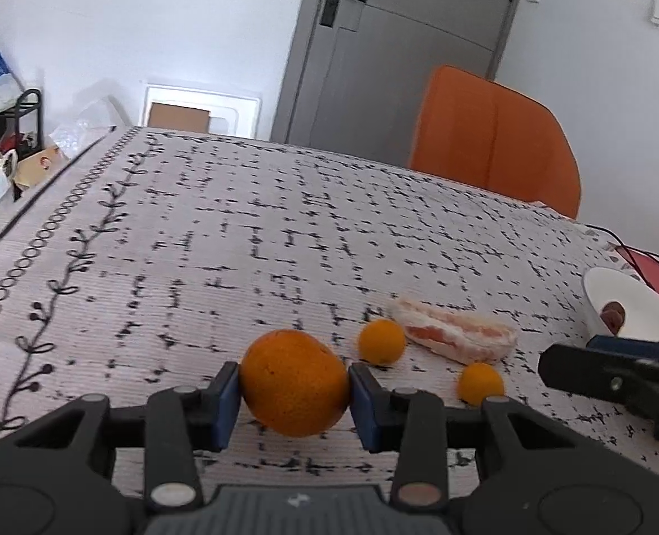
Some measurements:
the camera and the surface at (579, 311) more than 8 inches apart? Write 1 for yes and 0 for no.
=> 1
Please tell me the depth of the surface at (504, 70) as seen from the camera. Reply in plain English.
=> 61.1 inches from the camera.
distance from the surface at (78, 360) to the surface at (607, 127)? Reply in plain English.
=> ~54.6 inches
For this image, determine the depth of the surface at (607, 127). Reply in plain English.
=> 40.5 inches, roughly.
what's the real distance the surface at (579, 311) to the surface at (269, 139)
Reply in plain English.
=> About 58.9 inches apart.
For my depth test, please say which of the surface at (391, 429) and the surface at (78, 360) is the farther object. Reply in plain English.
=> Probably the surface at (78, 360).
